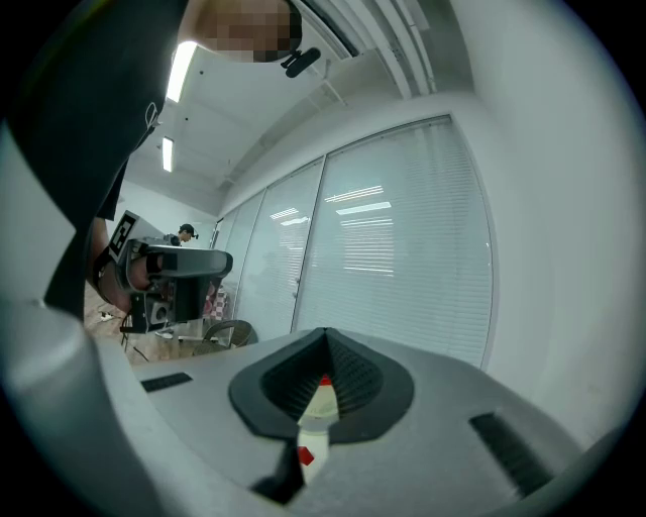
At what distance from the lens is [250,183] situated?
268.6 cm

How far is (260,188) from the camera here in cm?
217.2

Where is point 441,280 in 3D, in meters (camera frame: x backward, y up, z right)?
(-0.555, -0.117, 0.513)

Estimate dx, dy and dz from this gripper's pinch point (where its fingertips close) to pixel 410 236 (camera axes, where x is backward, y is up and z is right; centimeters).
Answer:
(-58.9, 13.5, 44.2)

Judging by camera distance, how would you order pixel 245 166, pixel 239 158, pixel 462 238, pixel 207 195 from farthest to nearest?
1. pixel 207 195
2. pixel 245 166
3. pixel 239 158
4. pixel 462 238

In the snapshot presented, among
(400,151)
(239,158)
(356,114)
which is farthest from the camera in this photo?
(239,158)

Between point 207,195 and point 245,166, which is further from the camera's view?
point 207,195

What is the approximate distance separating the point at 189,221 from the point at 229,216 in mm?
1698

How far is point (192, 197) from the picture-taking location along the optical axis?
3.49m

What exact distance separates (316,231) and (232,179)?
411.7 cm

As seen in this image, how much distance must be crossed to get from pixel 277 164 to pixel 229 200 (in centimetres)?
236.6

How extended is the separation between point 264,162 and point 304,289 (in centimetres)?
267.2

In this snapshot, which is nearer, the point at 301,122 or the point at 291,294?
the point at 291,294

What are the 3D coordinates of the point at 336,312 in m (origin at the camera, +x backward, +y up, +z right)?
(-0.853, -0.348, 0.079)

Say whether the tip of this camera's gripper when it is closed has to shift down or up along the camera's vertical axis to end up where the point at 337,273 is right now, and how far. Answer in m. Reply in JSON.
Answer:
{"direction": "down", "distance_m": 0.069}

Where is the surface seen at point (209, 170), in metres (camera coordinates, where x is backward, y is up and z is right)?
(-3.212, 2.235, -3.056)

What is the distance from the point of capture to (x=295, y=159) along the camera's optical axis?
171.2cm

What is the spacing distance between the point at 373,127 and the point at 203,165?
166.50 inches

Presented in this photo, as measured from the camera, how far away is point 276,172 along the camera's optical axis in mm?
1976

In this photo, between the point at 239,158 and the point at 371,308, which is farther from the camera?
the point at 239,158

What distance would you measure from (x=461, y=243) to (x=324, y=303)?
801mm

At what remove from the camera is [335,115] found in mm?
1464

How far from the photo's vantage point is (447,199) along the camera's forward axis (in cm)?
60.6

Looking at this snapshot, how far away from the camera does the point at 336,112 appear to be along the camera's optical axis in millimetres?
1477

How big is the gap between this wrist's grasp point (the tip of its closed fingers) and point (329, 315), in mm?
836

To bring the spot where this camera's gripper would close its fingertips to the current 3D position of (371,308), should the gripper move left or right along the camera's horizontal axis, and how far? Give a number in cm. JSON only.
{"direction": "right", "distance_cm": 25.6}

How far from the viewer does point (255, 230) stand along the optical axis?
6.156ft
